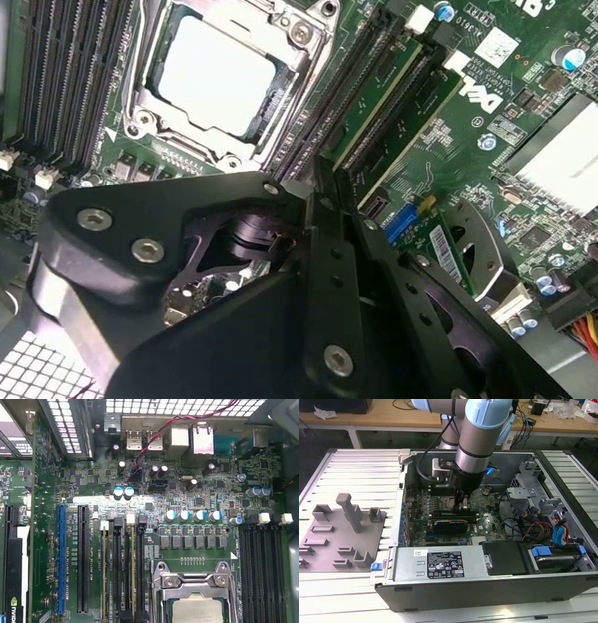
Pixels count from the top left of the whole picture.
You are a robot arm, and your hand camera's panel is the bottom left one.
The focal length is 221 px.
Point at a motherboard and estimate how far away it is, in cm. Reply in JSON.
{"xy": [186, 489], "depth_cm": 19.8}
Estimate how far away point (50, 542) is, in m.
0.15
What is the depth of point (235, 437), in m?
0.19
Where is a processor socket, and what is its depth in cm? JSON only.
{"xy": [198, 613], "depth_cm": 18.4}
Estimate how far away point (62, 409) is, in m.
0.13
